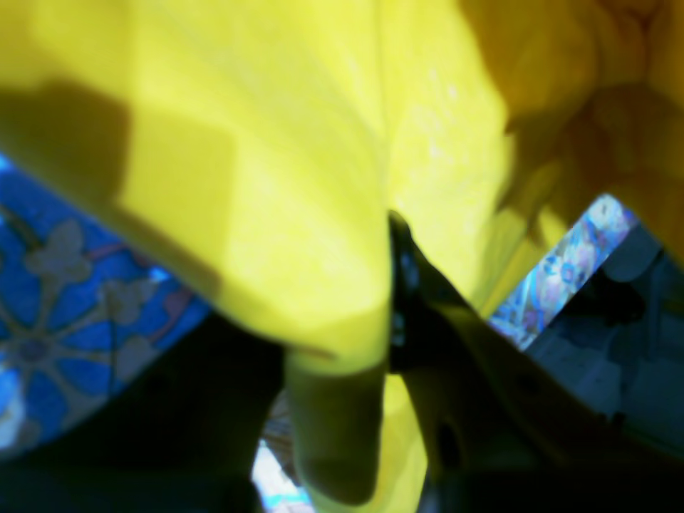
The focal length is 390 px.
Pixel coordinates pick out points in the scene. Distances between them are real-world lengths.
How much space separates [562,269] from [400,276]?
0.20 metres

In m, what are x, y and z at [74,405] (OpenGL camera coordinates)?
(-0.071, -0.039, -0.103)

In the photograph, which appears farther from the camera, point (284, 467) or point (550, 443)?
point (284, 467)

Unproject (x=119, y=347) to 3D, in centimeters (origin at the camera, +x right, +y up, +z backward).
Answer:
(-6.1, -2.5, -10.7)

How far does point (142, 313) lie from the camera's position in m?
0.11

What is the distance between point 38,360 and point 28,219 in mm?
35

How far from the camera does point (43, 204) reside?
93mm

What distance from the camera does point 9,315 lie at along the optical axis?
93 mm

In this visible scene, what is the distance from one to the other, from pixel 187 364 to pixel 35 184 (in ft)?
0.20

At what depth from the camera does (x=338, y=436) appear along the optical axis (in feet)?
0.31

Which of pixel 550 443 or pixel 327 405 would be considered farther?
pixel 327 405

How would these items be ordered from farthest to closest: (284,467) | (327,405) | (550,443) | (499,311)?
(499,311), (284,467), (327,405), (550,443)

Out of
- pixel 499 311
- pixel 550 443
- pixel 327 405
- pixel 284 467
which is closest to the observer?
pixel 550 443

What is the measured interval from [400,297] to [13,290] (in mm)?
91

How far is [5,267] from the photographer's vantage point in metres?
0.09

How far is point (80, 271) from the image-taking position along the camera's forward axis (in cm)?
10.0

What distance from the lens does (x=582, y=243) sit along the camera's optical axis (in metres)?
0.26

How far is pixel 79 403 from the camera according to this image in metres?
0.10

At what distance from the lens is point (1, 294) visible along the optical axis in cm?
9.1

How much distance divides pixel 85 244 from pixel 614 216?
32.3 centimetres

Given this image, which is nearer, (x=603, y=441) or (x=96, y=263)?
(x=603, y=441)

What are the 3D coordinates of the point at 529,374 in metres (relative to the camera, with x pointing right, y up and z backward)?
(0.032, -0.020, -0.064)
